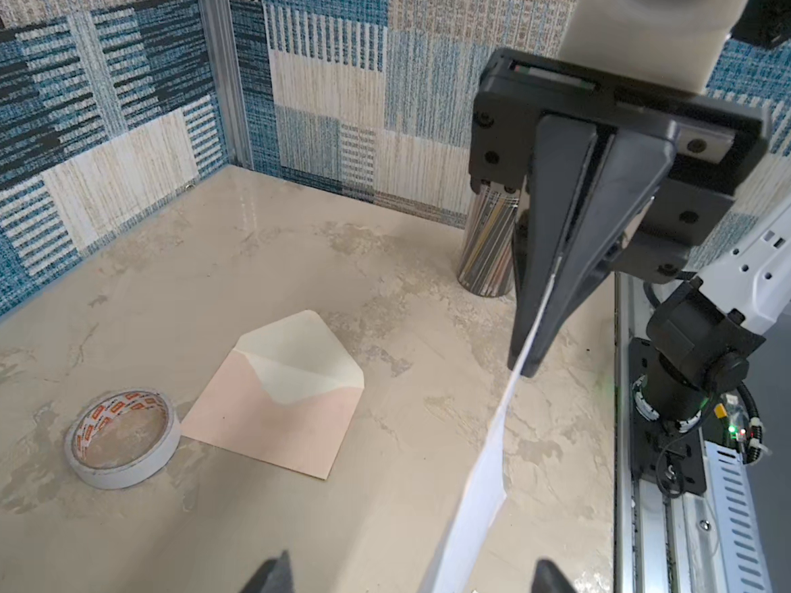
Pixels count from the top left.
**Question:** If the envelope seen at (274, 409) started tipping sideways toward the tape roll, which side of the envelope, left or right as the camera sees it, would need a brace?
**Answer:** left

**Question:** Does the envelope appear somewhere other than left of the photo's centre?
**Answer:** no

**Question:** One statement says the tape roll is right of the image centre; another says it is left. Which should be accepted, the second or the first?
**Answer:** the second

